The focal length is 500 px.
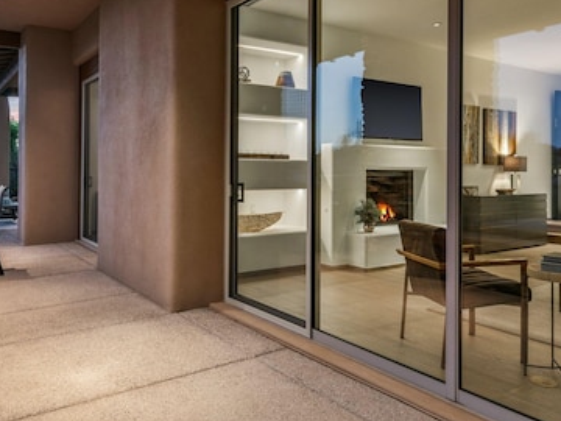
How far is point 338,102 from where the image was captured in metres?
3.35

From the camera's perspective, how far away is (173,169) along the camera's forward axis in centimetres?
408

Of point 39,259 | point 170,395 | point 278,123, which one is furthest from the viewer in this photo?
point 39,259

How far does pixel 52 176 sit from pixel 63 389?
5616 millimetres

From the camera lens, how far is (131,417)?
2478 millimetres

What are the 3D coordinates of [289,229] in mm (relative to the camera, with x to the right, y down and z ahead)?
(55, 141, 3883)

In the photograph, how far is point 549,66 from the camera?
229 centimetres

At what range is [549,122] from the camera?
2.28 m

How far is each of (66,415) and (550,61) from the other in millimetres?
2831

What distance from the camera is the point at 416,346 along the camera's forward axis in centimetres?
297

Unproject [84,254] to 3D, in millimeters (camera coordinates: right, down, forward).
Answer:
(-2668, 595, 6650)

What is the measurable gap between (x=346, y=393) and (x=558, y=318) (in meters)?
1.11

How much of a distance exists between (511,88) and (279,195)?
1.95 m

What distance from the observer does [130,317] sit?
13.2 feet

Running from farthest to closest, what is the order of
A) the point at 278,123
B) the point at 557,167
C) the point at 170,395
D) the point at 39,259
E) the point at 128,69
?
the point at 39,259
the point at 128,69
the point at 278,123
the point at 170,395
the point at 557,167

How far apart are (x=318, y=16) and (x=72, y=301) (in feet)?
10.5

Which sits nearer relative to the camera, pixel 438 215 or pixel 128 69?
pixel 438 215

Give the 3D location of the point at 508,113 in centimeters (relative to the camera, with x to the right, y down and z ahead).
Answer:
(108, -47, 244)

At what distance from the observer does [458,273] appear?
2.64 metres

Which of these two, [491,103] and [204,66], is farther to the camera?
[204,66]

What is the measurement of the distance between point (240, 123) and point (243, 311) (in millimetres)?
1579

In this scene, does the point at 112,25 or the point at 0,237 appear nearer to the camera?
the point at 112,25

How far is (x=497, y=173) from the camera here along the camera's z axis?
2.50 metres
